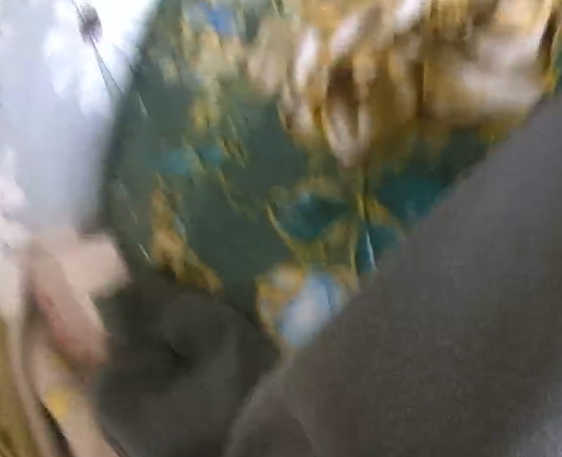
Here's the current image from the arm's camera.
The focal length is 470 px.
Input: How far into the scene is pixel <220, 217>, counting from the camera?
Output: 32.3 centimeters
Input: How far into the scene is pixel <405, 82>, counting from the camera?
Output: 22.9 centimeters
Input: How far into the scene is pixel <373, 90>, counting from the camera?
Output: 24.2 centimeters
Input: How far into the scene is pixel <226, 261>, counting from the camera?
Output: 31.9 centimeters
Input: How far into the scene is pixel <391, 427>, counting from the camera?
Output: 9.6 centimeters
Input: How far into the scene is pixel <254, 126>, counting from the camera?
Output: 30.6 centimeters
